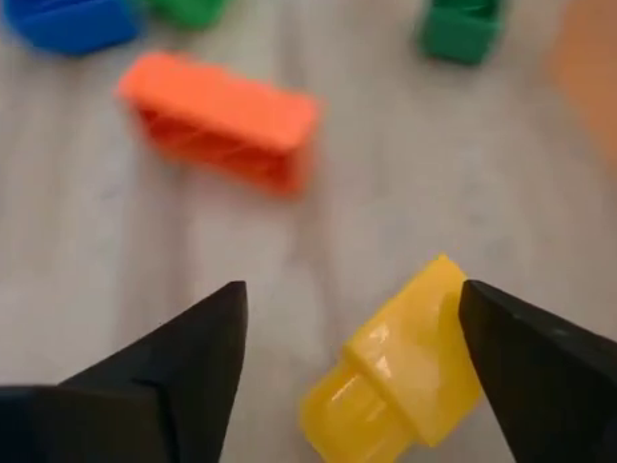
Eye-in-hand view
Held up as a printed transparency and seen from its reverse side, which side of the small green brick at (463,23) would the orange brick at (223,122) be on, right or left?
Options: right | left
right
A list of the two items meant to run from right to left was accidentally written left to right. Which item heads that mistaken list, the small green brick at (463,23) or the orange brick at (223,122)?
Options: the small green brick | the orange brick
the orange brick
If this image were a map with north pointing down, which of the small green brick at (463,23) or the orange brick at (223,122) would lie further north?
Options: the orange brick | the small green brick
the orange brick
